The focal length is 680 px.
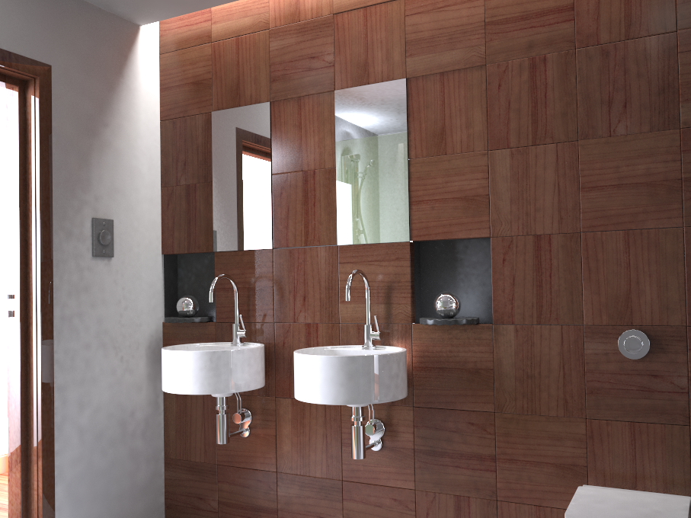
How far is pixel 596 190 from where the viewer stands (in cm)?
230

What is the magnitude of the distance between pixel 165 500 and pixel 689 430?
88.9 inches

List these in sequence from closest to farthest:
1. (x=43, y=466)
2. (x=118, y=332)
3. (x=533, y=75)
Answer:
1. (x=533, y=75)
2. (x=43, y=466)
3. (x=118, y=332)

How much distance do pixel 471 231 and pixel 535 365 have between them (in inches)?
21.0

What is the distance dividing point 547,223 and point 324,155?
0.95 m

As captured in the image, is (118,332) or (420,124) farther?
(118,332)

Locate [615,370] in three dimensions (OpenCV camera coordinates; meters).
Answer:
(0.90, 0.37, 2.25)

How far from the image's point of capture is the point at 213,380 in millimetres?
2569

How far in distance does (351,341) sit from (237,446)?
741 mm

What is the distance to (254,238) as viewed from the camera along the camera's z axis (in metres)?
2.95

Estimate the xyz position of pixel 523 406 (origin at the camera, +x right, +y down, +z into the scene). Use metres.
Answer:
(0.63, 0.52, 2.39)

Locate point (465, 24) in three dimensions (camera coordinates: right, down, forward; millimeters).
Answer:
(447, -874, 2536)

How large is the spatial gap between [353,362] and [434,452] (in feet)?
1.83

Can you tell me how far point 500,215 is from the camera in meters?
2.45

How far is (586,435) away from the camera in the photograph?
2.29 metres

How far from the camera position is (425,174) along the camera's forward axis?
2.59 metres

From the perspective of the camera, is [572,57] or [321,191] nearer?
[572,57]

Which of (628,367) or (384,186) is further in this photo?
(384,186)

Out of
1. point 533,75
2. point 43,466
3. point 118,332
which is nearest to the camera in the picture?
point 533,75

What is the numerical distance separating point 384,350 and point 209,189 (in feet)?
3.73

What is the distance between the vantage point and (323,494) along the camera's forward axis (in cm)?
276

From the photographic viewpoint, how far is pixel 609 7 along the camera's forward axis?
2.30 metres

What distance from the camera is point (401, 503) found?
8.52 feet
